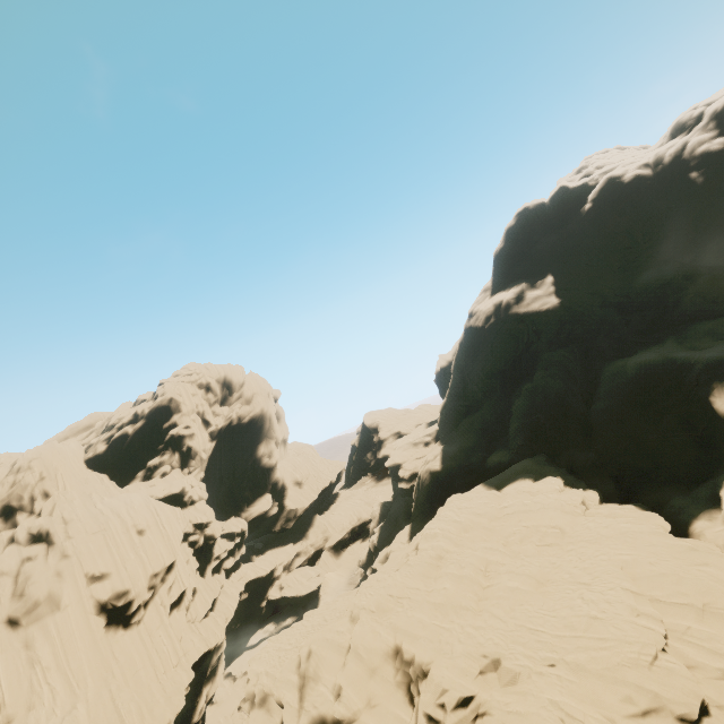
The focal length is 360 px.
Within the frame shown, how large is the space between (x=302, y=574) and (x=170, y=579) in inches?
1176

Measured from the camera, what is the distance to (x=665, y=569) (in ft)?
64.6

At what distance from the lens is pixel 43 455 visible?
155 feet

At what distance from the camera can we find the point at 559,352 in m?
40.8

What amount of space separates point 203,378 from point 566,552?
6021 centimetres

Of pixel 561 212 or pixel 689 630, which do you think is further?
pixel 561 212

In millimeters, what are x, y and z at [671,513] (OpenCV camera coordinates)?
(22876, 11166, 26766)

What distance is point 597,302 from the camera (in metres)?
40.8

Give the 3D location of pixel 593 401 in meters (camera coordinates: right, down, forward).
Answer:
(23.90, 4.03, 37.41)

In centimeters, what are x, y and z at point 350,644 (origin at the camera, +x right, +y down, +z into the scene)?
(-83, 1967, 2523)

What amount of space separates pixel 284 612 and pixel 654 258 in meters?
74.0

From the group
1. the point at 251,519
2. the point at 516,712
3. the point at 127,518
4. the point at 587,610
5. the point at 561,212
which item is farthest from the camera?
the point at 251,519

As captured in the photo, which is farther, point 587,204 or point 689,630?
point 587,204

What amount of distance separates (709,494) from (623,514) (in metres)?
5.97

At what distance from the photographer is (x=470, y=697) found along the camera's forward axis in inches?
736

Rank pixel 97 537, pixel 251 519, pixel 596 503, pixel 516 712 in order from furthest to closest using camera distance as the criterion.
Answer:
pixel 251 519 → pixel 97 537 → pixel 596 503 → pixel 516 712

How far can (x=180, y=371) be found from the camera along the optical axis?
67062mm

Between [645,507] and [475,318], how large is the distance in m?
29.0

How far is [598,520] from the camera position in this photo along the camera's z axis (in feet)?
82.1

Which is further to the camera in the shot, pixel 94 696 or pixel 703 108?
pixel 703 108

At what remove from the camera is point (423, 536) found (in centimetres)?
3158

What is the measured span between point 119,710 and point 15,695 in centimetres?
782

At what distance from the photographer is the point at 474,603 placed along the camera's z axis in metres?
23.7
